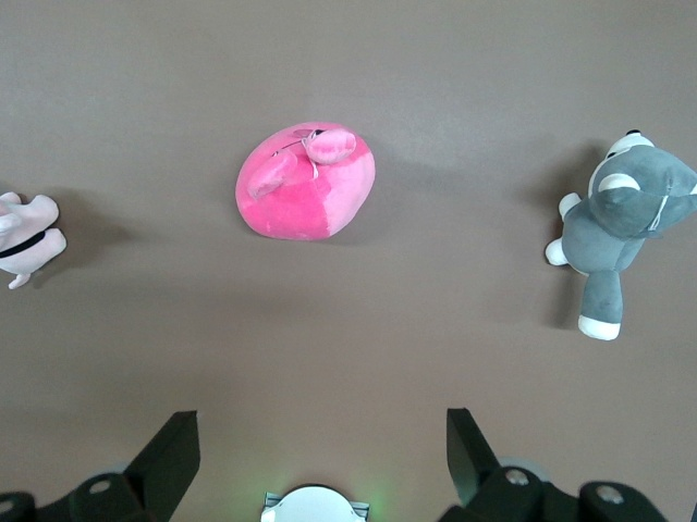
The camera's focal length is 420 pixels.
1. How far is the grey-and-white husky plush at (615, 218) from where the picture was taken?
518 mm
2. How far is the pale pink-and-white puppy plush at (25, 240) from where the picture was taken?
589 mm
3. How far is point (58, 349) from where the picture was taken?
679 mm
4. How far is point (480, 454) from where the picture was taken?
117 mm
